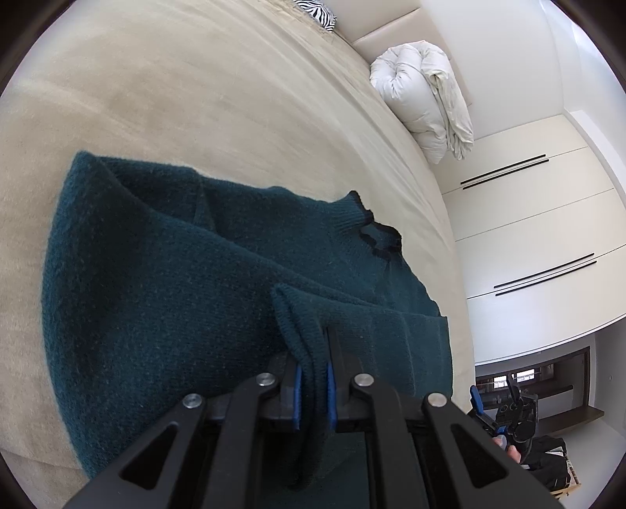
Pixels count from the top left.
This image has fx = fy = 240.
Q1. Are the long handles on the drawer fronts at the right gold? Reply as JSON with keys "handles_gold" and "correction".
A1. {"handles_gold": false, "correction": "The long handles are black."}

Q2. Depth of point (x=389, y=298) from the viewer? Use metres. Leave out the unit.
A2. 0.222

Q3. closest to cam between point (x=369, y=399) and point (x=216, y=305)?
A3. point (x=369, y=399)

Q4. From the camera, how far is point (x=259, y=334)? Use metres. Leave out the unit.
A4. 0.102

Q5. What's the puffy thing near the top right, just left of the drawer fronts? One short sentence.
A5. It looks like a bundled-up white duvet.

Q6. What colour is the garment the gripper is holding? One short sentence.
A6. The garment is dark teal.

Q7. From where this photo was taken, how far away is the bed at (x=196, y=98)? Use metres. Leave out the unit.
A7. 0.114

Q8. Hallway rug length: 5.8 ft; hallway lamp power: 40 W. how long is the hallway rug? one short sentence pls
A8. The hallway rug is 5.8 ft long.

